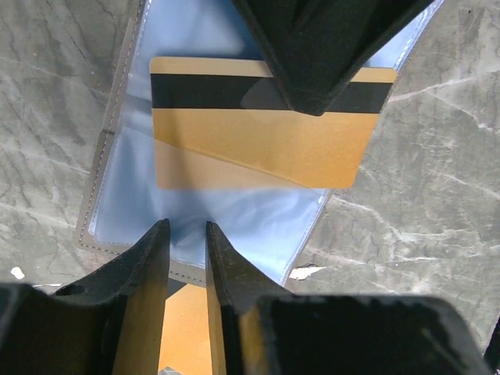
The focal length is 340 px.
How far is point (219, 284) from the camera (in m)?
0.080
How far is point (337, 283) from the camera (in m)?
0.174
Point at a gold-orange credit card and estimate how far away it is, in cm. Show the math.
Position in the image: (236, 142)
Edge pixels: (153, 123), (376, 123)
Span in the image = 376 - 153 = 223 px
Physical span: about 8.3 cm
Distance from the camera = focal length * physical span / span in the image = 340 * 8.3 / 223 = 12.7 cm
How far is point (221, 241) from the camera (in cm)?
11.5
